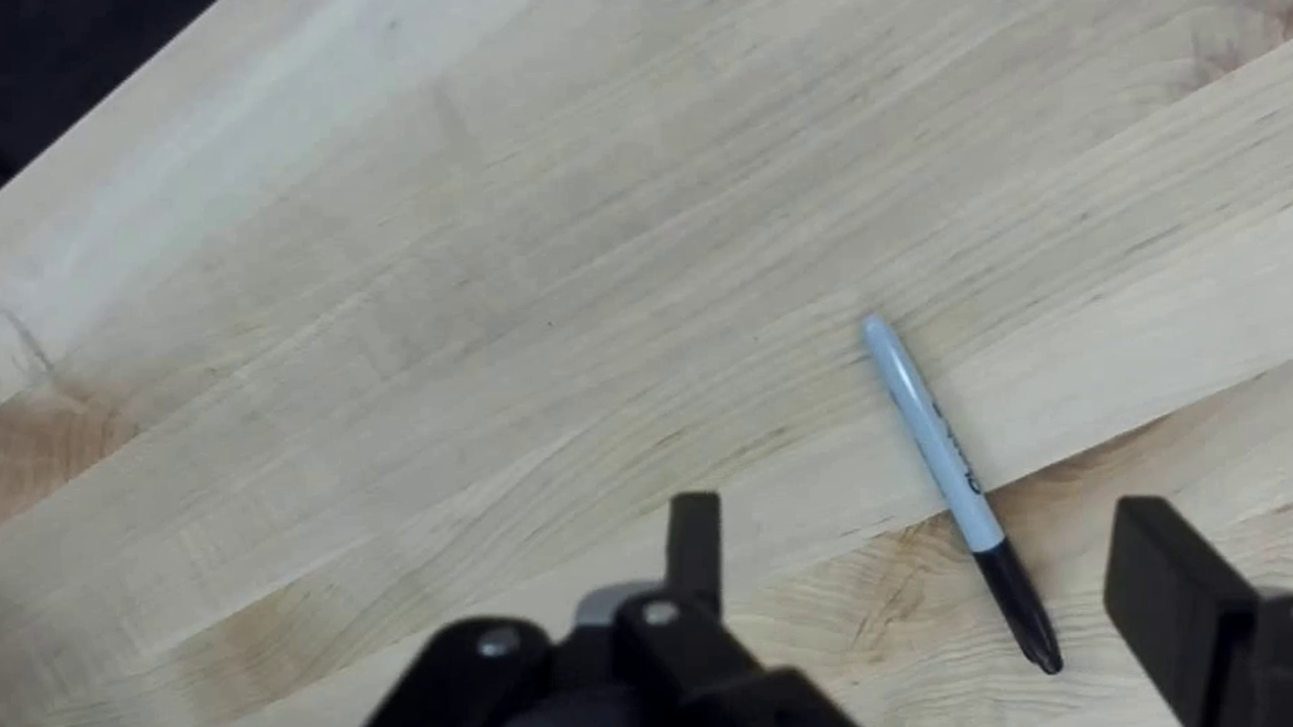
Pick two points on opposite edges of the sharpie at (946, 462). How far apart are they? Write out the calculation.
Physical span ≈ 13.9 cm
Edges: (869, 314), (1056, 673)
Apparent span = √((1056 − 869)² + (673 − 314)²) = 405 px
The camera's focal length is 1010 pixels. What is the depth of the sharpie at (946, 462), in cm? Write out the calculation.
Distance = focal length × physical span / apparent span = 1010 × 13.9 / 405 = 34.7 cm
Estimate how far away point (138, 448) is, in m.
0.425
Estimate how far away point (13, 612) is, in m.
0.472
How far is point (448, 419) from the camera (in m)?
0.384
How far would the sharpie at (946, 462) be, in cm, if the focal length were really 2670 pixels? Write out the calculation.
Distance = focal length × physical span / apparent span = 2670 × 13.9 / 405 = 91.6 cm
